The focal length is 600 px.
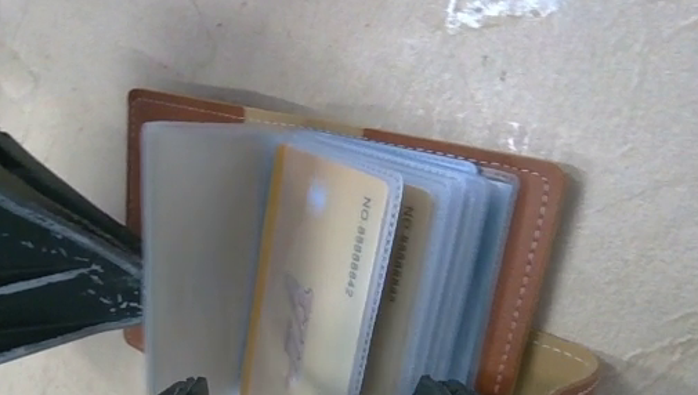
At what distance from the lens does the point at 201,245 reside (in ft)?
0.522

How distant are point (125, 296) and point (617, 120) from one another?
15.3 centimetres

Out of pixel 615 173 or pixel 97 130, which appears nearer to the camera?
pixel 615 173

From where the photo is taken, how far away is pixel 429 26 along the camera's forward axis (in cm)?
16.9

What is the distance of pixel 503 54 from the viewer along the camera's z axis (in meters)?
0.158

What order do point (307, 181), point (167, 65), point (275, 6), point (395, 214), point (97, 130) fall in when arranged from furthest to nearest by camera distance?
point (97, 130)
point (167, 65)
point (275, 6)
point (307, 181)
point (395, 214)

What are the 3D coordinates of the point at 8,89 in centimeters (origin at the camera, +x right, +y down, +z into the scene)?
(-16.2, -5.1, 28.5)

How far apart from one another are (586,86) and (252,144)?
8.6cm

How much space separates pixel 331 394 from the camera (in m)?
0.149

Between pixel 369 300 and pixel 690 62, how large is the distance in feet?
0.286

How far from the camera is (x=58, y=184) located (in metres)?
0.189

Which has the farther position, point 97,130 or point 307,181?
point 97,130

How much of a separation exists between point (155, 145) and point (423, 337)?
0.078 metres

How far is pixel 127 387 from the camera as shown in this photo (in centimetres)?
24.8

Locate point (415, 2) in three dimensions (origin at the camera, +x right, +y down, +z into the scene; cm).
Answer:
(1.8, -5.3, 17.0)

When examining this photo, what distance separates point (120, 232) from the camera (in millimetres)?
197

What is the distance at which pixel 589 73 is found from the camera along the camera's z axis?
0.147 m

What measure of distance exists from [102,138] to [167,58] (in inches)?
1.95

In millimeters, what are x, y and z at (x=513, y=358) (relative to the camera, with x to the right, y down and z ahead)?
(41, 41, 149)

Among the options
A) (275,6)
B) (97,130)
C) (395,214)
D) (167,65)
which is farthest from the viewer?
(97,130)

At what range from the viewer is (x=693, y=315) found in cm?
13.5

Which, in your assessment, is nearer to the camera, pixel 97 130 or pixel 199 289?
pixel 199 289

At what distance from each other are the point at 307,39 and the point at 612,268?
11.0 cm
